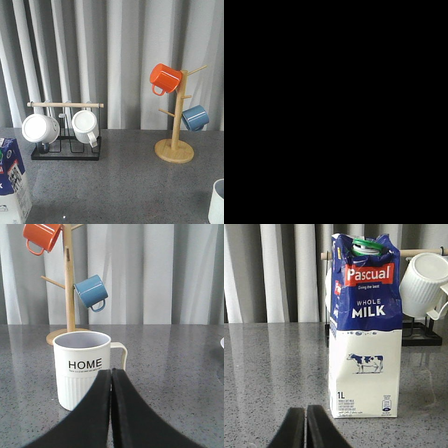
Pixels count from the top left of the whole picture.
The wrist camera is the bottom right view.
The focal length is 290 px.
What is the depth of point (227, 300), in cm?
77.2
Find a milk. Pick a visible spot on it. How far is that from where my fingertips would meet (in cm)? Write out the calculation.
Where the fingertips would meet: at (309, 436), depth ≈ 11.6 cm
Milk: at (365, 330), depth ≈ 29.2 cm
Forward = object depth − fingertip depth = 29.2 − 11.6 = 17.6 cm
Right of the fingertips ≈ 5.5 cm
Down from the fingertips ≈ -5.6 cm
Straight-line distance = √(forward² + right² + down²) = √(17.6² + 5.5² + (-5.6)²) = 19.3 cm
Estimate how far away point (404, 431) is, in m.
0.315
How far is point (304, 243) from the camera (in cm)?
70.3
